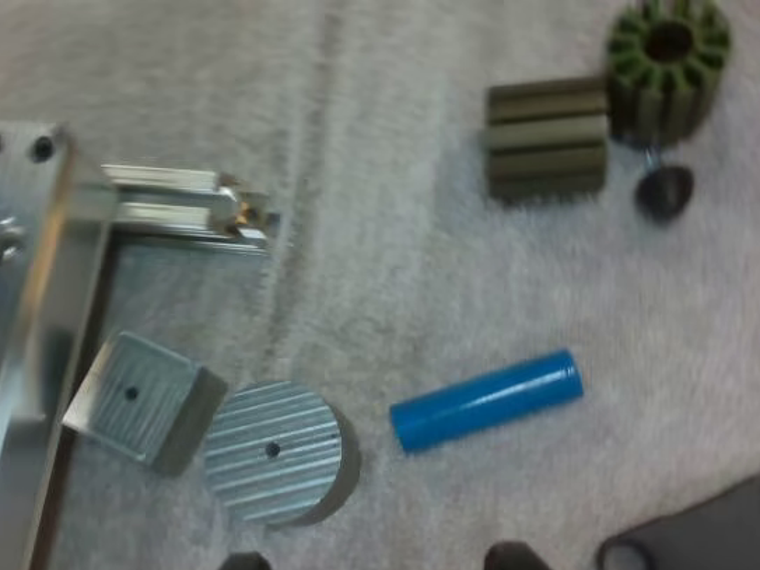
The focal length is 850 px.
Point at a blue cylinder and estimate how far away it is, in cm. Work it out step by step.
Location: (497, 398)
Endpoints: (396, 432), (577, 371)
Apparent span = sqrt((577 - 396)**2 + (432 - 371)**2) = 191 px
Physical span ~ 6.1 cm
Depth = focal length * physical span / apparent span = 850 * 6.1 / 191 = 27.1 cm
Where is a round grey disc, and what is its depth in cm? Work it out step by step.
Location: (279, 451)
Endpoints: (205, 453), (357, 453)
Apparent span = 357 - 205 = 152 px
Physical span ~ 5.0 cm
Depth = focal length * physical span / apparent span = 850 * 5.0 / 152 = 28.0 cm
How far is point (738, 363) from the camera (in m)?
0.276
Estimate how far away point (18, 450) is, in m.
0.280
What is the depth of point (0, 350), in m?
0.276
